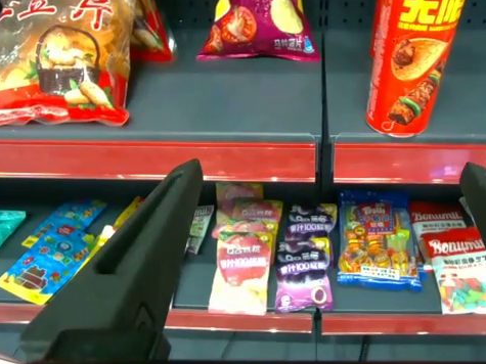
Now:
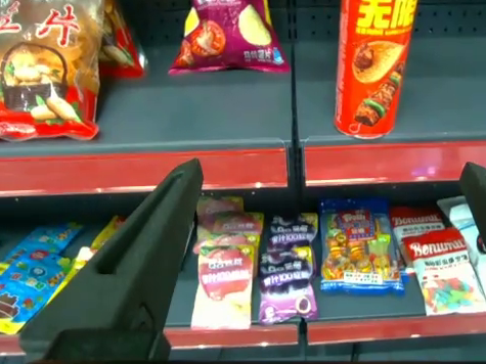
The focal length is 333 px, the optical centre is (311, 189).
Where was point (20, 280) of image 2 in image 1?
[48, 254]
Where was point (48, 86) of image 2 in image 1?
[82, 70]
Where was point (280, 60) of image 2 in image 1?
[311, 50]
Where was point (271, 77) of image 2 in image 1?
[301, 66]
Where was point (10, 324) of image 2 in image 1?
[39, 295]
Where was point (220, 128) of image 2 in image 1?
[249, 119]
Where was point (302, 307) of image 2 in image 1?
[318, 297]
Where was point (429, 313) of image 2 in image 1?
[445, 311]
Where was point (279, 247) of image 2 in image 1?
[297, 237]
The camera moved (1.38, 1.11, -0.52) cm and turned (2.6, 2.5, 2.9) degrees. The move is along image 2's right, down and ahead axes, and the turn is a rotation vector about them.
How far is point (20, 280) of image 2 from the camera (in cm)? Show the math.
Match in image 1: (48, 254)
Lens distortion: small
With the camera's turn undone = (48, 254) rotated by (-2.6, -2.5, -2.9) degrees = (25, 287)
Disparity in y = 287 - 280 = 7 px, too small to triangulate
Depth ~ 66.7 cm
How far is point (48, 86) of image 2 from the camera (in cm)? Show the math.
Match in image 1: (82, 70)
Lens distortion: too large to triangulate
Depth ~ 33.0 cm
